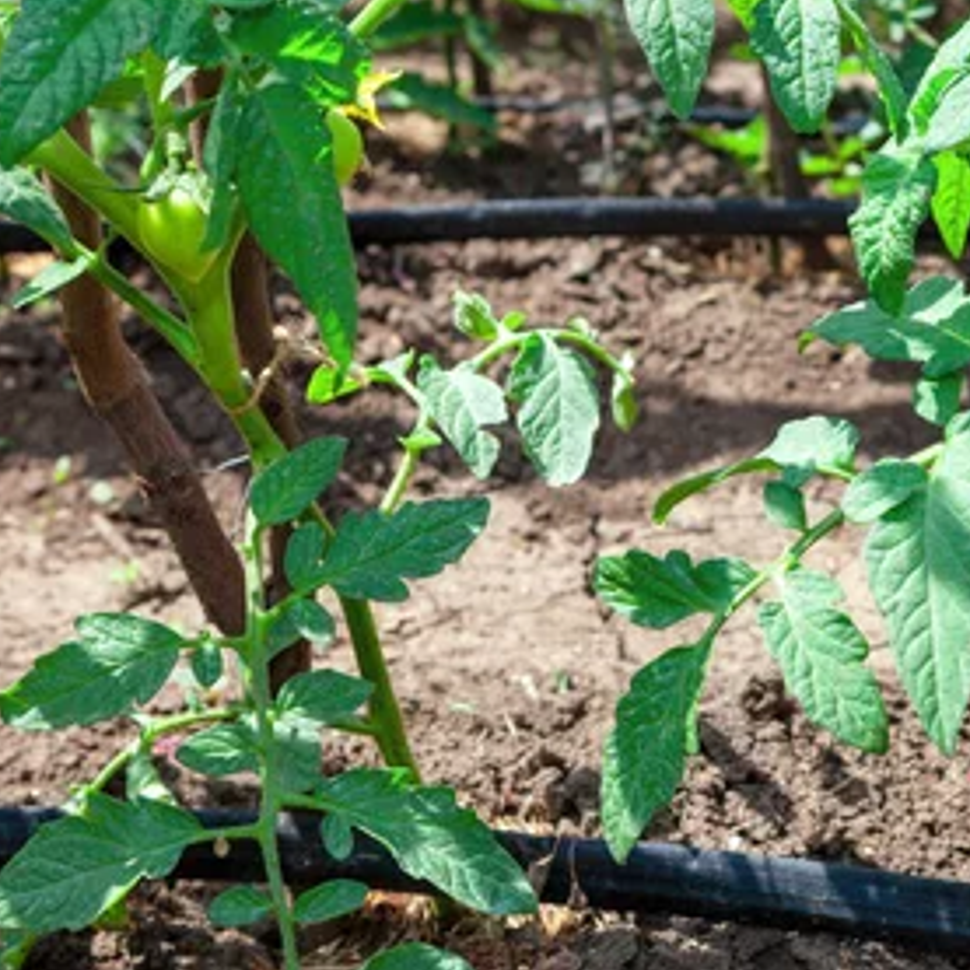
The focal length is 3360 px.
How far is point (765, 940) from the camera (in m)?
1.332
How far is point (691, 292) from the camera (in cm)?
194.5
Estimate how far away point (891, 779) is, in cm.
143.8
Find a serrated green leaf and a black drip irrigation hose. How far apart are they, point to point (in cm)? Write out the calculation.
Serrated green leaf: pixel (943, 569), depth ≈ 109.4 cm
Black drip irrigation hose: pixel (726, 225), depth ≈ 189.7 cm
Difference in the image plane ≈ 20.4 cm
Depth difference = 189.7 - 109.4 = 80.3 cm
Straight-line distance = √(difference in the image plane² + depth difference²) = √(20.4² + 80.3²) = 82.9 cm
